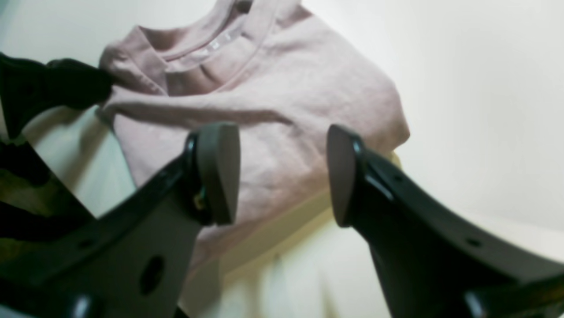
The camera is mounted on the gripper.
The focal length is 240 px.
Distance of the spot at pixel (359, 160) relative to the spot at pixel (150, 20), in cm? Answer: Roughly 31.4 cm.
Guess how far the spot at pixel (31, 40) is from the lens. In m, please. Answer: Roughly 0.289 m.
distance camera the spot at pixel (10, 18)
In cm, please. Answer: Roughly 30.3 cm.
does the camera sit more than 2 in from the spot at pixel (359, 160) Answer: Yes.
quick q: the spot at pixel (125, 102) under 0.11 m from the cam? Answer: No.
